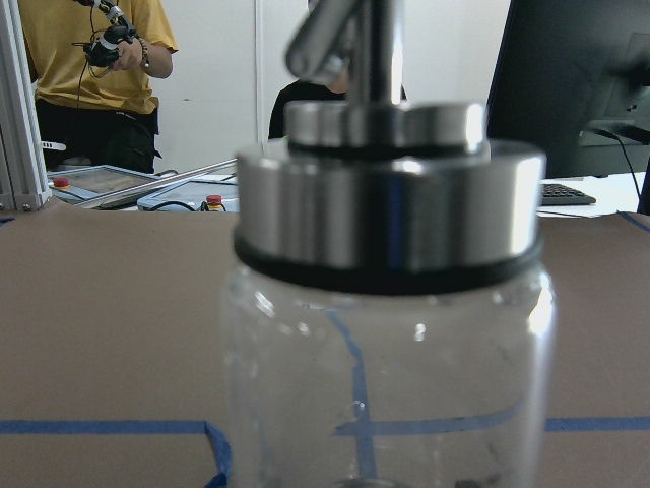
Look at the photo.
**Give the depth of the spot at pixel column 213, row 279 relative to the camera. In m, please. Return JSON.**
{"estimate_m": 0.439}

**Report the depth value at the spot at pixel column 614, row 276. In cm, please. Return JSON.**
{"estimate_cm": 47.1}

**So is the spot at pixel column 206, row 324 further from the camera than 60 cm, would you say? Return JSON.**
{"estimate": false}

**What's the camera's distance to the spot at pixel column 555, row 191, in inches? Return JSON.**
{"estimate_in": 43.8}

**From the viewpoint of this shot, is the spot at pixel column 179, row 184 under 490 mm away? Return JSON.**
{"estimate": false}

